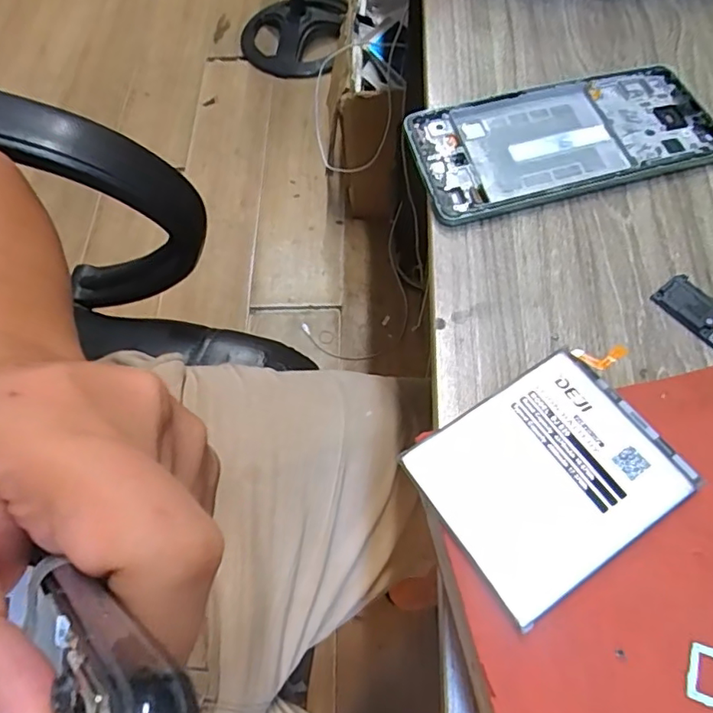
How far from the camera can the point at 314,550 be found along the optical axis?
0.402 m

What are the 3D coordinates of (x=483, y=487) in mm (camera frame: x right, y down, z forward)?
(41, 42, 177)

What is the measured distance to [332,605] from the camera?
1.314 ft

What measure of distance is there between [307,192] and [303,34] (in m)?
0.488

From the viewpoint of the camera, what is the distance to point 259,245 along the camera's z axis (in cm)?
123.6

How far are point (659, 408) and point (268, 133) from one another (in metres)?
1.300

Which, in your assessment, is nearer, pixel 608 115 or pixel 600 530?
pixel 600 530

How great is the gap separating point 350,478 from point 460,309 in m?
0.190

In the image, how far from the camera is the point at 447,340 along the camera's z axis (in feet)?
0.820

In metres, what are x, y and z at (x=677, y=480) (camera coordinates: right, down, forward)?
(0.101, 0.039, 0.173)

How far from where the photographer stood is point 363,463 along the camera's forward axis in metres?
0.401

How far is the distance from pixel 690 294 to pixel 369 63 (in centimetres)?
89.0

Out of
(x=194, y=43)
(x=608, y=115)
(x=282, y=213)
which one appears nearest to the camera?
(x=608, y=115)

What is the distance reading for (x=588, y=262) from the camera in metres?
0.263

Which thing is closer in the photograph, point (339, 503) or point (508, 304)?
point (508, 304)

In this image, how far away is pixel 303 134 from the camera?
4.118 ft

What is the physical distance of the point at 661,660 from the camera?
6.16 inches

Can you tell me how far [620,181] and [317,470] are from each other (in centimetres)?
26.5

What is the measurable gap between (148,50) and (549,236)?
1.561 m

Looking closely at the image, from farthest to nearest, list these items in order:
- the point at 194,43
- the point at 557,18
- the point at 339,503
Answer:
the point at 194,43, the point at 339,503, the point at 557,18

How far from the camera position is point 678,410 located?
0.621 ft

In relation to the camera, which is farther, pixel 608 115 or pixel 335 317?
pixel 335 317

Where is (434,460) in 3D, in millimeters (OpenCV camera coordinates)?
(26, 34, 181)
